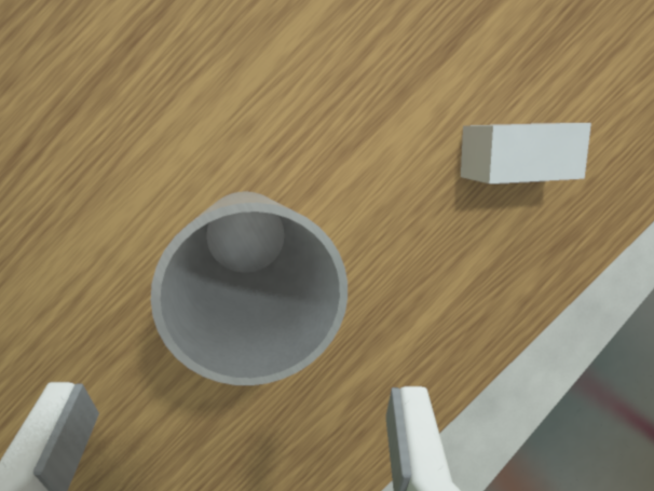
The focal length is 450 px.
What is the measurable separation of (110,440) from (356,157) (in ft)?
0.706

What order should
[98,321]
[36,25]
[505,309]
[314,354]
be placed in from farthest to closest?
[505,309]
[98,321]
[36,25]
[314,354]

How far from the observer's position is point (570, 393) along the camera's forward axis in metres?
1.457

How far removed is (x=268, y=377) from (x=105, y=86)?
0.159m

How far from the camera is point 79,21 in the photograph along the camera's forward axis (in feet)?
0.685

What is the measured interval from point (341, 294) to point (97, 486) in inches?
8.47

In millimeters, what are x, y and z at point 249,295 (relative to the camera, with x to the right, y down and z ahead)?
(-38, 25, 226)

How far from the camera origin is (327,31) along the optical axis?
0.758 feet

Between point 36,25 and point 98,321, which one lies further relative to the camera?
point 98,321

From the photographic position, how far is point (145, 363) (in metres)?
0.257

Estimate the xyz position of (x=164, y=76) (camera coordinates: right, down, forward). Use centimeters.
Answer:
(-7.9, -8.3, 22.2)

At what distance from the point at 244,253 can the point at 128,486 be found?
0.160m

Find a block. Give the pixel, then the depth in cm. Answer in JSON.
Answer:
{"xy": [525, 152], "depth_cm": 23.5}

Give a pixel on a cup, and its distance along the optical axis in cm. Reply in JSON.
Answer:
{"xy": [248, 291], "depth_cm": 22.9}

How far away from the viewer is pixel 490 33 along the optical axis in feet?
0.813

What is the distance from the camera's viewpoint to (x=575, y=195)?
0.934 feet

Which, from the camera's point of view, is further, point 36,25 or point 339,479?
point 339,479

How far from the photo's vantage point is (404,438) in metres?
0.112

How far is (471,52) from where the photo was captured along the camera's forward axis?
0.248 m
